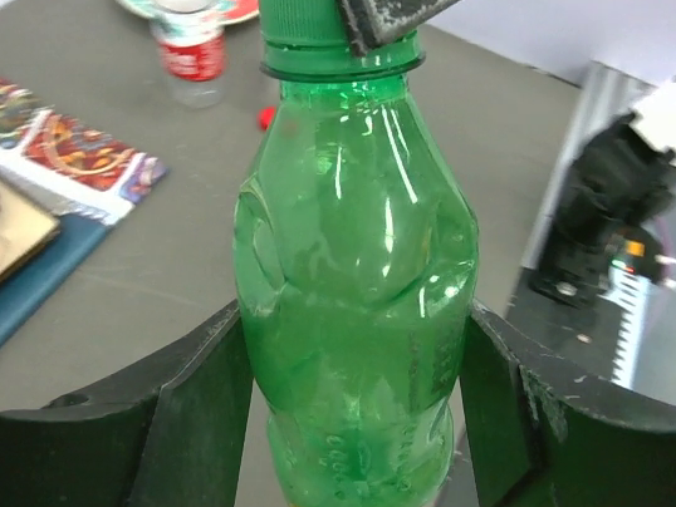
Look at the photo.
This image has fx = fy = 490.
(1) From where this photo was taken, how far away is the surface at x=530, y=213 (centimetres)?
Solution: 54.2 cm
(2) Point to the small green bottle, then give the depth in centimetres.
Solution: x=353, y=270, 10.4 cm
